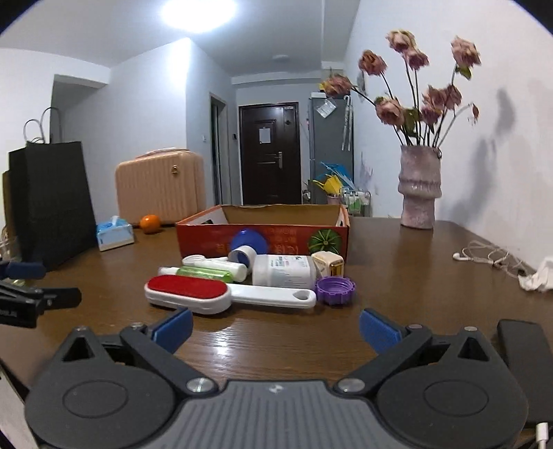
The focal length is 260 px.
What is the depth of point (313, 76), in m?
3.98
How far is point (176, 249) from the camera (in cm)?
55.7
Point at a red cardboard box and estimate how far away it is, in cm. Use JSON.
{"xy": [302, 229], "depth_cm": 42.8}
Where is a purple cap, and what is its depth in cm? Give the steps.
Pixel: (335, 290)
Edges: (315, 290), (354, 290)
Size in the image = 354 − 315 = 39 px
Real size ≈ 5.0 cm
Distance = focal length × real size ÷ size in the image = 260 × 5.0 ÷ 39 = 33.3 cm
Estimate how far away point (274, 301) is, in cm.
30.3
